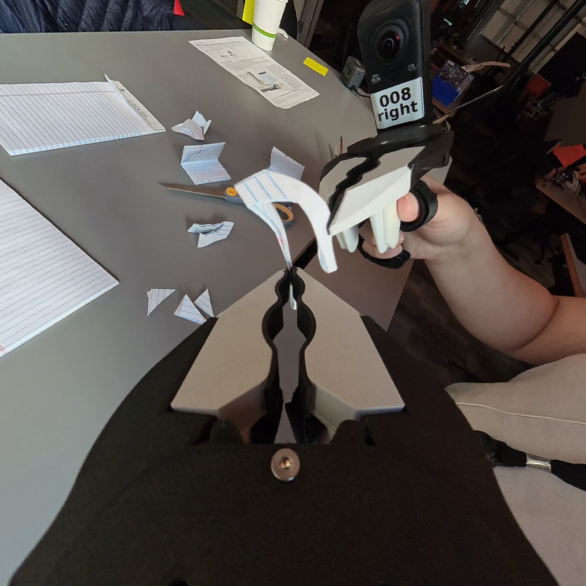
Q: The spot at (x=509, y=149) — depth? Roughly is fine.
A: Approximately 258 cm.
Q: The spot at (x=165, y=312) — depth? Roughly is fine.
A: Approximately 27 cm.
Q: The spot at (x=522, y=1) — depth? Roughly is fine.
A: Approximately 401 cm.
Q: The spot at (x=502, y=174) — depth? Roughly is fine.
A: Approximately 265 cm.
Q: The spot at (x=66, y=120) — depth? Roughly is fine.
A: Approximately 34 cm.
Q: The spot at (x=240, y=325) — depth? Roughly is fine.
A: Approximately 9 cm.
